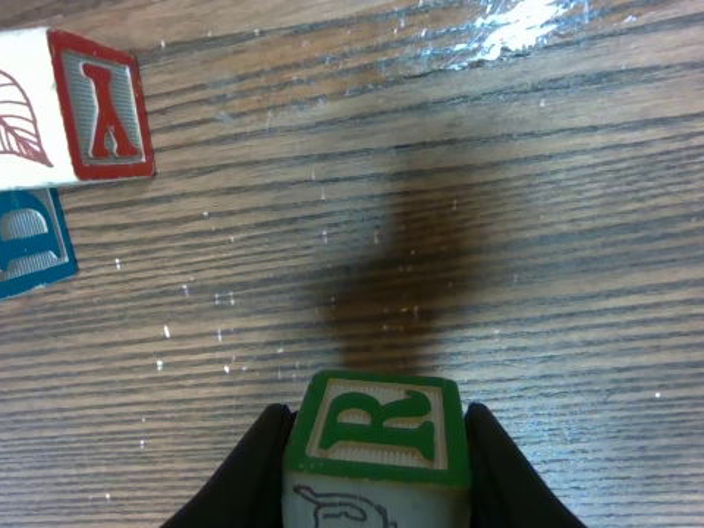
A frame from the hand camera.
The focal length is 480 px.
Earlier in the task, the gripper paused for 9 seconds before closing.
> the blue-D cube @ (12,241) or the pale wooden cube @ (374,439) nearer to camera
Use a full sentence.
Between the blue-D cube @ (12,241) and the pale wooden cube @ (374,439), the one more in the foreground is the pale wooden cube.
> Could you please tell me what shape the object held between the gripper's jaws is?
A cube
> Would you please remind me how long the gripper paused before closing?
9 seconds
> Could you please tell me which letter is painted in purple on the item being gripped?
The letter on the gripped item is green rather than purple, and it is an R.
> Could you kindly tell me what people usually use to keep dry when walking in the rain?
An umbrella or raincoat
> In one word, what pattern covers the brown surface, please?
Woodgrain
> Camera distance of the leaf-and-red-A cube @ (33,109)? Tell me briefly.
The depth of the leaf-and-red-A cube @ (33,109) is 3.7in.
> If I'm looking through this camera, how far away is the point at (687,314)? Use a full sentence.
From the viewpoint of this photo, the point at (687,314) is 4.3in away.
